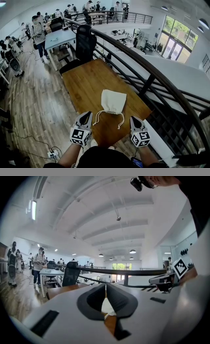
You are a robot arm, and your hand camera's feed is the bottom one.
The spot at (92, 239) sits 436.0 cm from the camera.
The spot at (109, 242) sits 446.5 cm from the camera.
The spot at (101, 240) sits 464.8 cm from the camera.
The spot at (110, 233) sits 356.1 cm from the camera.
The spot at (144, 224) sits 215.1 cm from the camera.
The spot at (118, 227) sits 283.1 cm from the camera.
